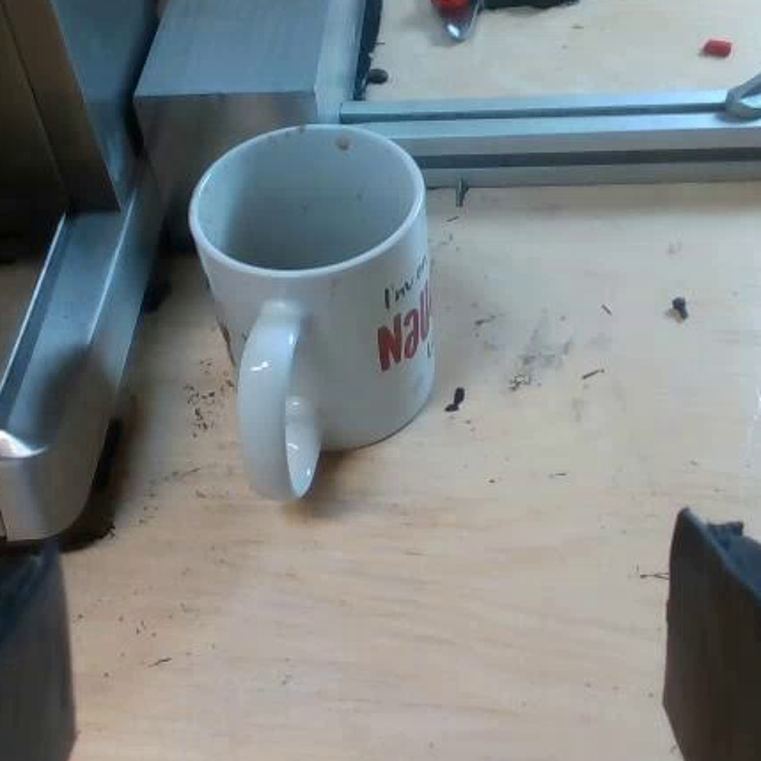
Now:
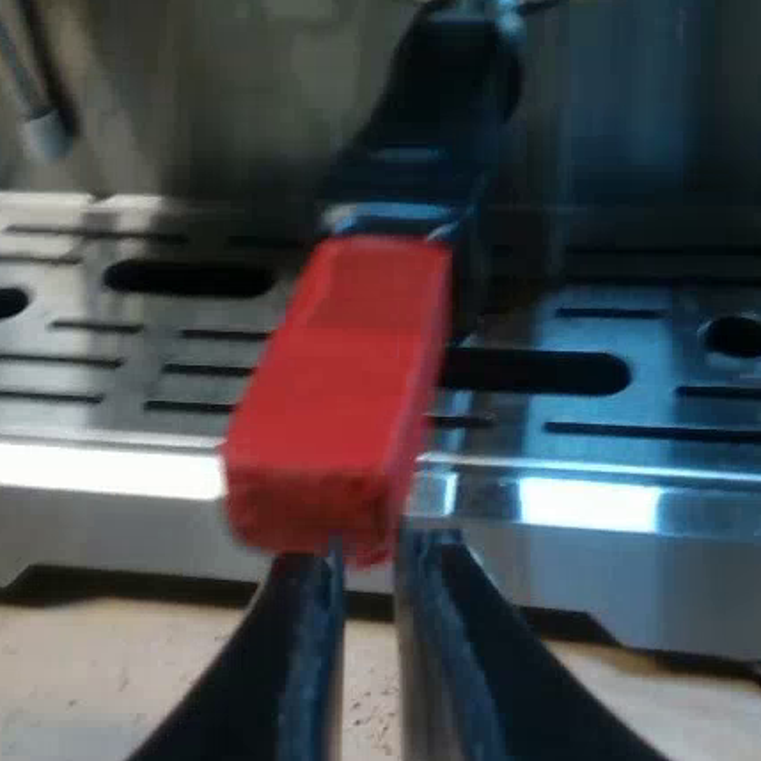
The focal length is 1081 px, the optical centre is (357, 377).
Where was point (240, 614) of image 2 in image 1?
out of view
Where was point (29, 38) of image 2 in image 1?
out of view
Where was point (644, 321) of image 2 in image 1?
out of view
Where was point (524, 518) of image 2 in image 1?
out of view
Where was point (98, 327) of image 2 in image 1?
out of view
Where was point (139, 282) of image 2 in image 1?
out of view
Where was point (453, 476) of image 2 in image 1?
out of view
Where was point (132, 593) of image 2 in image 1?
out of view
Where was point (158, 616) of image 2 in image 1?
out of view
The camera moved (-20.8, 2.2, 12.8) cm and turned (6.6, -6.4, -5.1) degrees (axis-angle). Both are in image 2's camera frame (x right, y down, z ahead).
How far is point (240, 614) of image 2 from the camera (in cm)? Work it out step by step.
Match in image 1: out of view, so can't triangulate
Estimated depth: about 31.4 cm
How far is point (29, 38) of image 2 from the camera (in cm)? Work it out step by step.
Match in image 1: out of view, so can't triangulate
Estimated depth: about 35.7 cm
